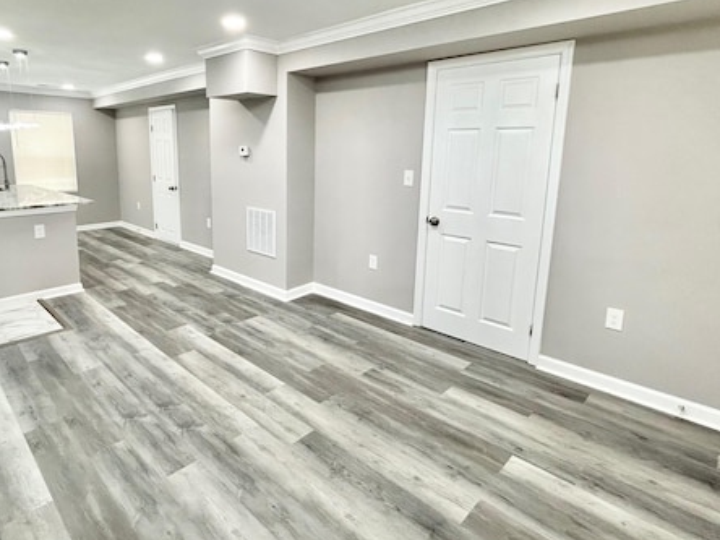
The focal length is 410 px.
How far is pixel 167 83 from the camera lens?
4847 millimetres

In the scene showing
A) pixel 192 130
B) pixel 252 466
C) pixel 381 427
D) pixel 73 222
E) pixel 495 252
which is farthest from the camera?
pixel 192 130

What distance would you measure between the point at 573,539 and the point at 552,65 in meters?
2.58

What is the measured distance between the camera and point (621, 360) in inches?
116

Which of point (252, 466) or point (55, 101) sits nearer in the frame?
point (252, 466)

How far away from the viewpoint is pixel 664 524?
6.71 ft

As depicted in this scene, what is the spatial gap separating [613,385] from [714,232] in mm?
1076

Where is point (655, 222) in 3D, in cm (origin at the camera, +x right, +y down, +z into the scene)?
(170, -31, 269)

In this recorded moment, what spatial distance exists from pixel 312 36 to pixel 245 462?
315 cm

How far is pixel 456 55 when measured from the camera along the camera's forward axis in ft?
10.1

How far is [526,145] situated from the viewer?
2970mm

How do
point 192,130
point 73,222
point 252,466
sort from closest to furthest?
1. point 252,466
2. point 73,222
3. point 192,130

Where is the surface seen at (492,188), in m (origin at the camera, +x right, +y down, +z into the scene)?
(0.94, -0.62, 3.17)

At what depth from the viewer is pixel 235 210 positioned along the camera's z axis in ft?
14.5

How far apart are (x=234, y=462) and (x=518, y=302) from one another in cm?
221

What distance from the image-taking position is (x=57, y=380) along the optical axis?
2536 millimetres

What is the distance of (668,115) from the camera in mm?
2530

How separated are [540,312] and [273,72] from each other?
301cm

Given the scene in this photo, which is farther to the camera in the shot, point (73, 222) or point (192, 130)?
point (192, 130)

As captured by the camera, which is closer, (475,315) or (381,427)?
(381,427)

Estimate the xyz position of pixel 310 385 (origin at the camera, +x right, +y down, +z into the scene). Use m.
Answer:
(-0.35, 0.72, 2.77)

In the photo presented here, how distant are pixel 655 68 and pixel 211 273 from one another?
4341mm

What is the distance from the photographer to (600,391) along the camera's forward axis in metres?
3.01
